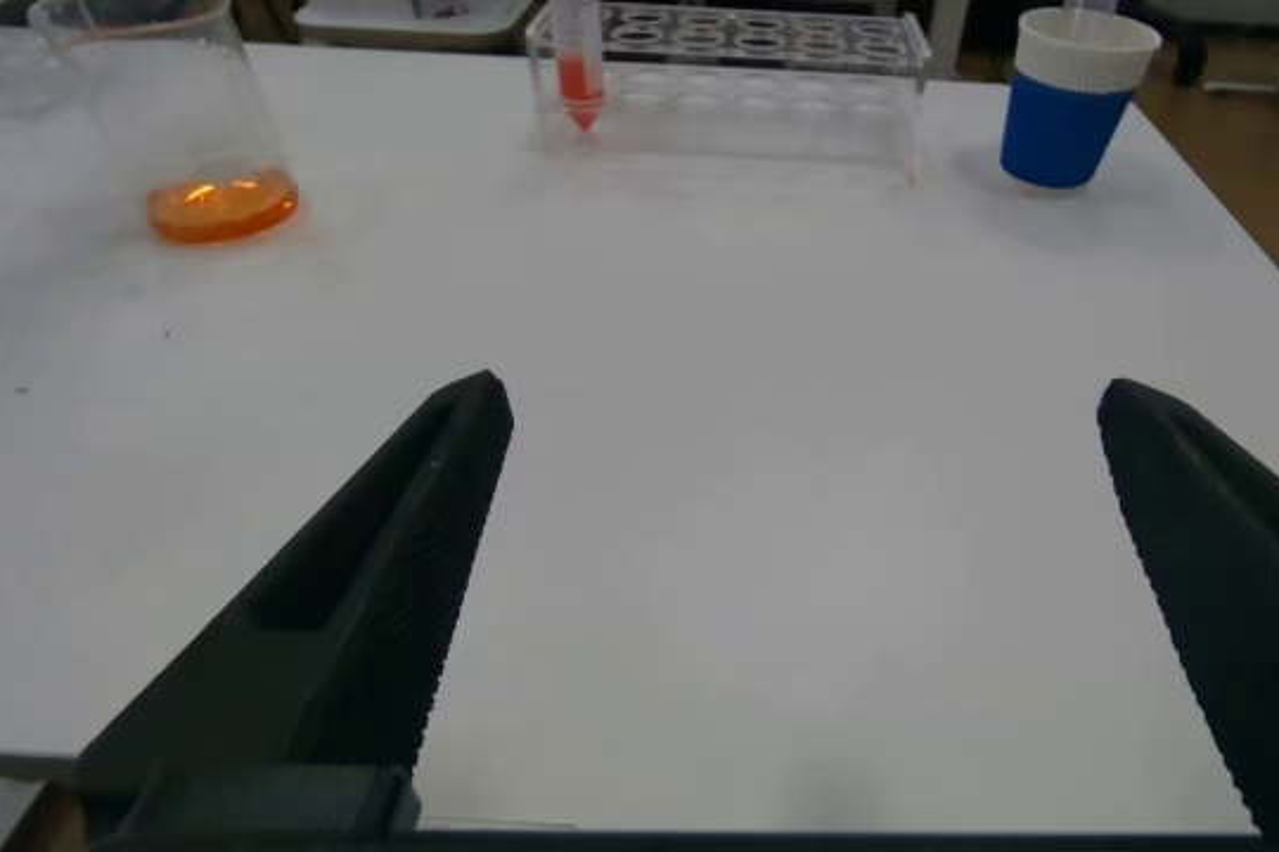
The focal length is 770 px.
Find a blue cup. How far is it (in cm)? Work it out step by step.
Location: (1088, 50)
Edge pixels: (1011, 92), (1126, 108)
Apparent size = √((1126 − 1011)² + (108 − 92)²) = 116 px
Actual size ≈ 6.5 cm
Depth = focal length × actual size / apparent size = 770 × 6.5 / 116 = 43.1 cm
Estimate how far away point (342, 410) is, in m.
0.32
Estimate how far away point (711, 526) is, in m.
0.28
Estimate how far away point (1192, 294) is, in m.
0.41
